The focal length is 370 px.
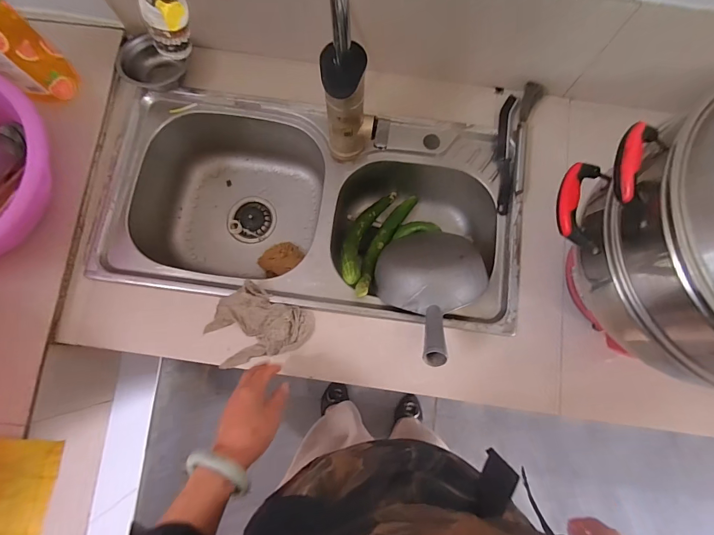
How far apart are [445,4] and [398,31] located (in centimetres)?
8.8

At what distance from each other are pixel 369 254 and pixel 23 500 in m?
0.648

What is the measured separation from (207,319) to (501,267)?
50.4 centimetres

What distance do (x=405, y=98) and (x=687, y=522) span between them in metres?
1.489

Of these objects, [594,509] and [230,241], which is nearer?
[230,241]

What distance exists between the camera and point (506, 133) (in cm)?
66.6

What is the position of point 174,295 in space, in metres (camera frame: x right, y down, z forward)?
(-0.304, 0.047, 0.612)

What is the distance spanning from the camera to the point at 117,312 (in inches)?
23.77

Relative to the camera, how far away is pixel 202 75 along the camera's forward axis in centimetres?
65.5

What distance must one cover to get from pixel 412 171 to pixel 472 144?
18.0 cm

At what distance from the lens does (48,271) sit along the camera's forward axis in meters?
0.644

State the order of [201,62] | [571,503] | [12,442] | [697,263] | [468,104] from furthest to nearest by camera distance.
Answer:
[571,503] → [468,104] → [201,62] → [12,442] → [697,263]

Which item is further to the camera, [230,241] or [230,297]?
[230,241]

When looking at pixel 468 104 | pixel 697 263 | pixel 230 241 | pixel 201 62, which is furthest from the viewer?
pixel 230 241

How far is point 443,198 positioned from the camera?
83.2 cm

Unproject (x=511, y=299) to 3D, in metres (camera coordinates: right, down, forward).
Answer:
(0.258, 0.054, 0.615)

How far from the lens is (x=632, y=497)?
116.5cm

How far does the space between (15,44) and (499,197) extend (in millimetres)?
787

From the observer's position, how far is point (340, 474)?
1.398ft

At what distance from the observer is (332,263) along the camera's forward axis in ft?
2.098

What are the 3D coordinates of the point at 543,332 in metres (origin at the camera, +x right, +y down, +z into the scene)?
(0.308, 0.107, 0.606)

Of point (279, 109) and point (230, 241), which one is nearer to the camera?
point (279, 109)

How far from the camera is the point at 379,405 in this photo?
1242 mm
